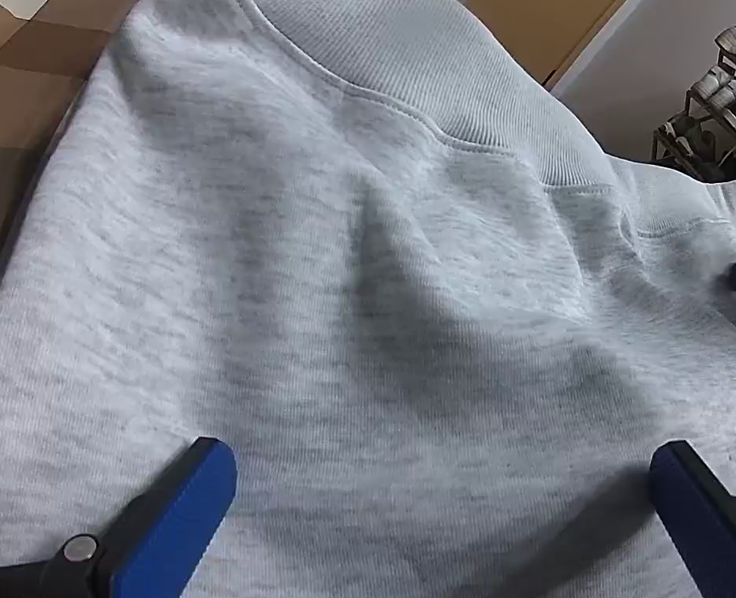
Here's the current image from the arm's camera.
Measured from the camera, the closer of the spot at (685, 49) and the spot at (584, 26) is the spot at (685, 49).
Along the camera's viewing axis, the spot at (651, 5) is 5.5 ft out.
The distance between the lens and the spot at (610, 115) is 6.1 ft.
Measured from the camera, the spot at (580, 91) is 6.7 ft away.
Comparing the spot at (595, 126) with the spot at (697, 148), the nearer to the camera is the spot at (697, 148).
distance from the spot at (651, 5) to the spot at (595, 126) is roughly 2.3 ft
